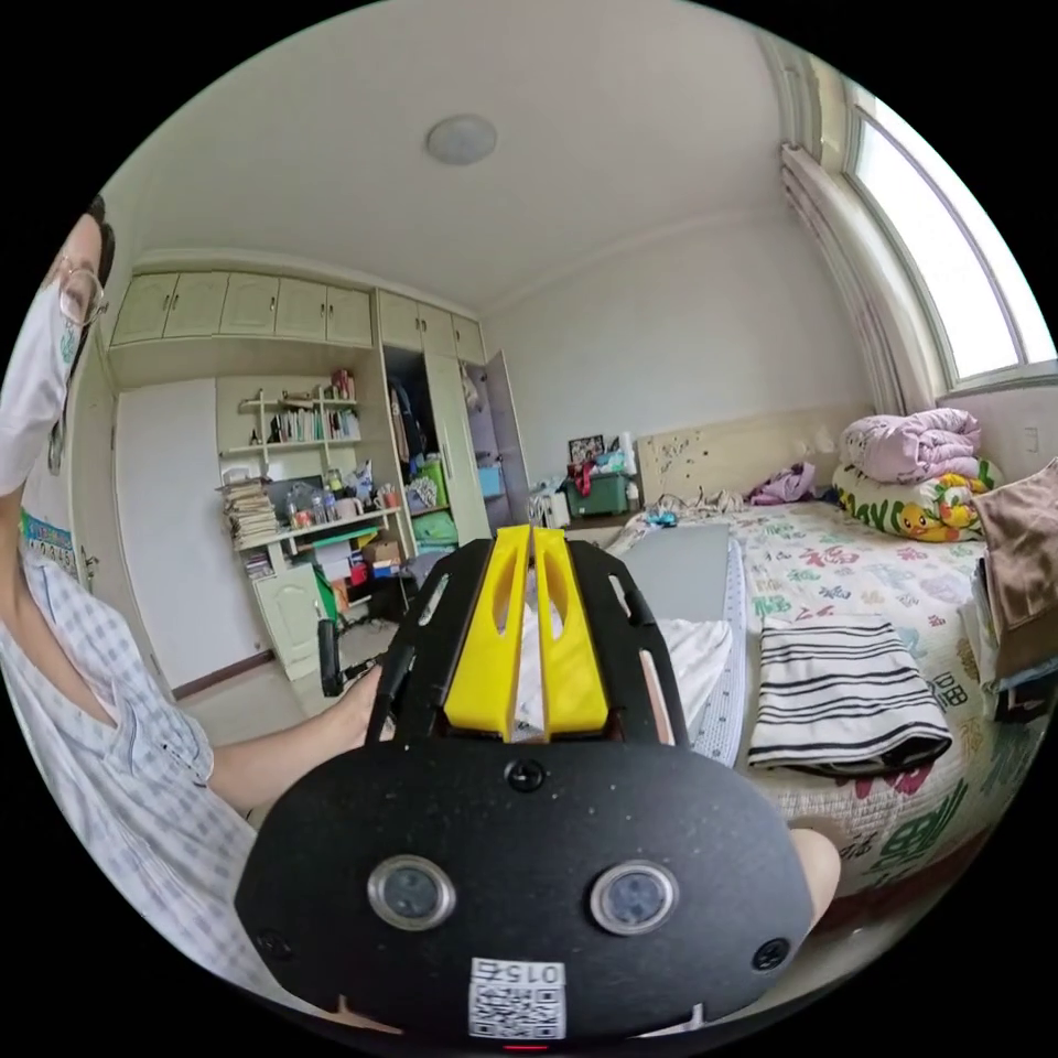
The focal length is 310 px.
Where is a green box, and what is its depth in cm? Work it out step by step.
Pixel: (607, 494)
Opposite edges: (566, 497), (627, 493)
Apparent span = sqrt((627 - 566)^2 + (497 - 493)^2) = 61 px
Actual span ≈ 70.6 cm
Depth = focal length * actual span / apparent span = 310 * 70.6 / 61 = 358.8 cm
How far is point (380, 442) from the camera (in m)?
3.18
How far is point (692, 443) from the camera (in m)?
2.87
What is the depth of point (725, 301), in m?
2.21
